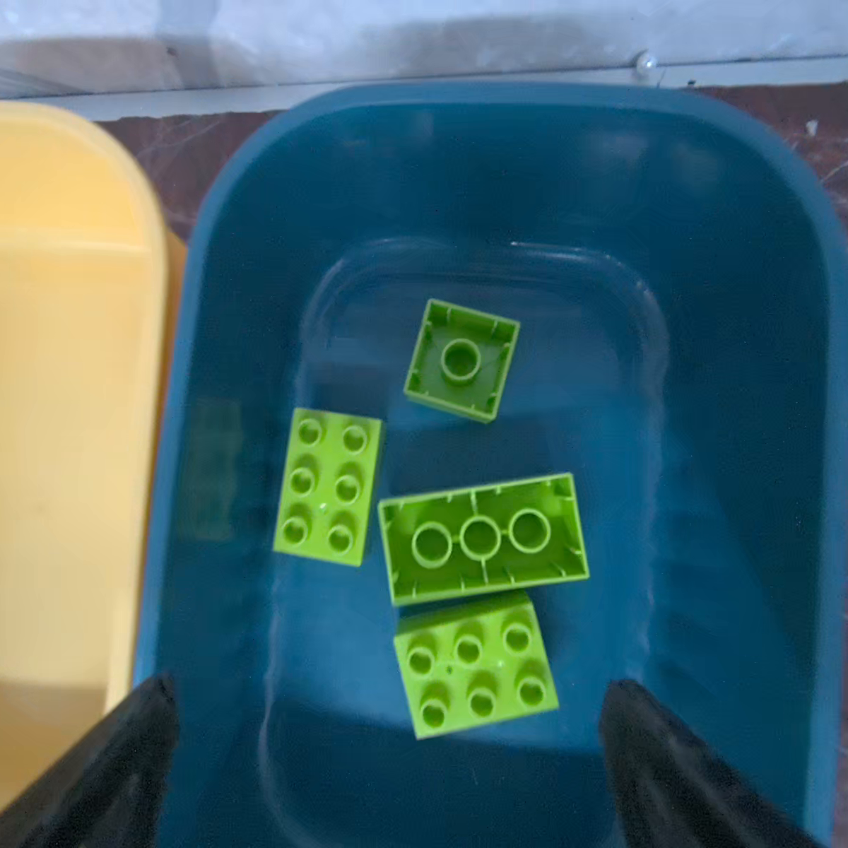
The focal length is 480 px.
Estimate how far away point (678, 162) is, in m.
0.12
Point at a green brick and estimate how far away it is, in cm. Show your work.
Pixel: (468, 651)
Edges: (404, 681), (544, 648)
Size in the image = sqrt((544 - 404)^2 + (681 - 648)^2) = 144 px
Real size ≈ 4.7 cm
Depth = focal length * real size / size in the image = 480 * 4.7 / 144 = 15.7 cm
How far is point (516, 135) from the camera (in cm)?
13.0
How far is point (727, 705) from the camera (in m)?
0.13
